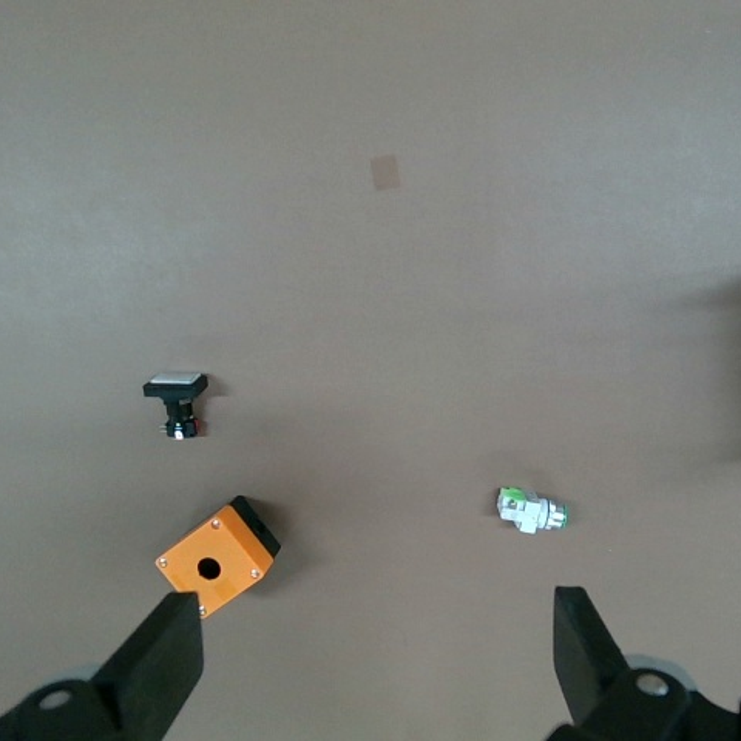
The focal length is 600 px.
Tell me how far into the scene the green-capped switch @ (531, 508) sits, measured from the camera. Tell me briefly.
Depth: 55.2 centimeters.
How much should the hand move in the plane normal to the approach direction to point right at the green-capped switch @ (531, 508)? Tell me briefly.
Move the gripper 11.4 centimeters right and 9.3 centimeters down.
